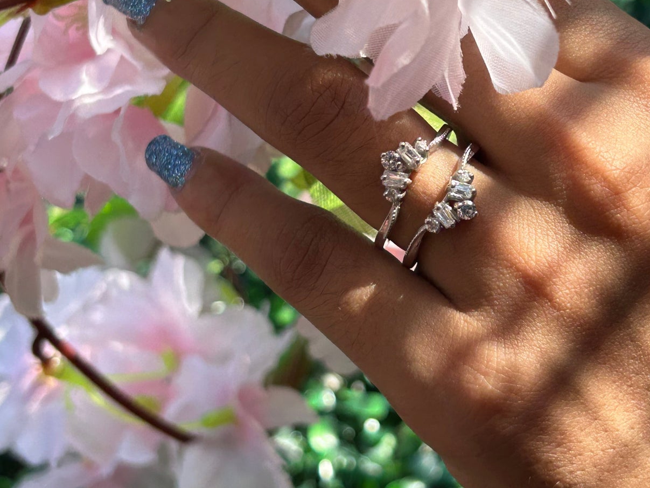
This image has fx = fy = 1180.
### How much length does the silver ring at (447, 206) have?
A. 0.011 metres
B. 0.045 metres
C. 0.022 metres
C. 0.022 metres

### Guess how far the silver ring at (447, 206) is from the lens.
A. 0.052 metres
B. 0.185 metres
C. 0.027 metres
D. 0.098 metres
B. 0.185 metres

